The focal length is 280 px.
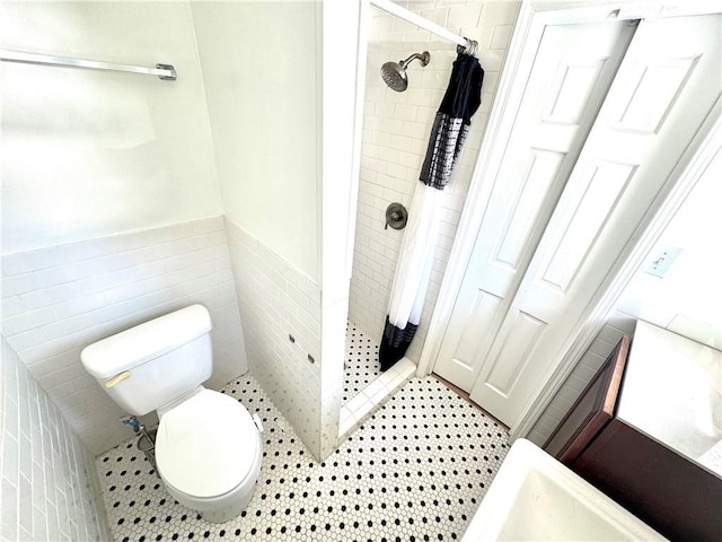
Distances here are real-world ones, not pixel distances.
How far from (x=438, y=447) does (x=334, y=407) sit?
2.33ft

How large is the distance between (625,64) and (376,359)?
1.89 meters

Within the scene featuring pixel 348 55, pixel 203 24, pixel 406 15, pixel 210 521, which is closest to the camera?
pixel 348 55

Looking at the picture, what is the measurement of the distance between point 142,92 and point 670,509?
204 cm

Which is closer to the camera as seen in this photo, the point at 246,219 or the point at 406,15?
the point at 406,15

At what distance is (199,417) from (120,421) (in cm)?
54

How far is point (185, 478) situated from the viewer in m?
1.00

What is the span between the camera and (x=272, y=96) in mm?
772

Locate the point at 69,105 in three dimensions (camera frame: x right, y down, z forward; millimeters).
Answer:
(-902, -511, 853)

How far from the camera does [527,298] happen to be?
1.31 m

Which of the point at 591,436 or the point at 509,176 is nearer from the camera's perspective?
the point at 591,436

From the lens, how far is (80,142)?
903 millimetres

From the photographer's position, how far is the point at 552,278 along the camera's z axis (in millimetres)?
1214

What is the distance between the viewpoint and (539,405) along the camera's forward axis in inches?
54.2

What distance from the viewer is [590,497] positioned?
2.64 feet

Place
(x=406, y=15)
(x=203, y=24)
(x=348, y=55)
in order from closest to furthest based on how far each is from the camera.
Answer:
1. (x=348, y=55)
2. (x=406, y=15)
3. (x=203, y=24)

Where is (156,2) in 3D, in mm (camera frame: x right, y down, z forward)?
(-663, -868, 893)

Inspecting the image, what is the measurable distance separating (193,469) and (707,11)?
2.12 metres

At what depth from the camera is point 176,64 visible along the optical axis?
0.99m

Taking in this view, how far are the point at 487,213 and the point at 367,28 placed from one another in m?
0.93

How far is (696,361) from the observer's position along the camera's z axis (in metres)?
0.92

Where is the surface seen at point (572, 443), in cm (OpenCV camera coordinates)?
(68, 55, 88)
